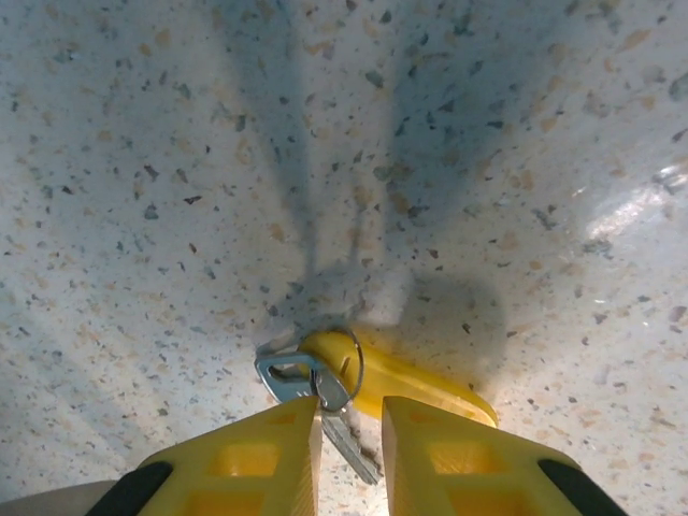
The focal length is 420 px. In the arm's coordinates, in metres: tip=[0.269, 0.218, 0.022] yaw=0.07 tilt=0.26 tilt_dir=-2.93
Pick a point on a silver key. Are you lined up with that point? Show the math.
Silver key: at (346, 428)
Going straight down, the gripper lands at: (359, 395)
Gap right in the image ≈ -0.004 m
Gap up in the image ≈ -0.017 m
Image right, in the arm's axes = (cos(yaw), sin(yaw)) = (cos(0.07), sin(0.07)) = (0.998, 0.070)
Image up, in the arm's axes = (-sin(yaw), cos(yaw)) = (-0.070, 0.998)
Move = gap right · image right + gap up · image up = -0.004 · (0.998, 0.070) + (-0.017) · (-0.070, 0.998) = (-0.003, -0.017) m
Goal = tip + move = (0.269, 0.218) + (-0.003, -0.017) = (0.266, 0.201) m
Distance to move = √((-0.003)² + (-0.017)²) = 0.017 m
Lined up (within 0.02 m)? 0.017 < 0.02, so yes
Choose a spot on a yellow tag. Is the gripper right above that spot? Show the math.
Yellow tag: at (409, 378)
Going straight down, the gripper lands at: (359, 395)
Gap right in the image ≈ 0.011 m
Gap up in the image ≈ 0.006 m
Image right, in the arm's axes = (cos(yaw), sin(yaw)) = (cos(0.07), sin(0.07)) = (0.998, 0.070)
Image up, in the arm's axes = (-sin(yaw), cos(yaw)) = (-0.070, 0.998)
Move = gap right · image right + gap up · image up = 0.011 · (0.998, 0.070) + 0.006 · (-0.070, 0.998) = (0.011, 0.007) m
Goal = tip + move = (0.269, 0.218) + (0.011, 0.007) = (0.280, 0.225) m
Distance to move = √(0.011² + 0.007²) = 0.013 m
Lined up (within 0.02 m)? 0.013 < 0.02, so yes
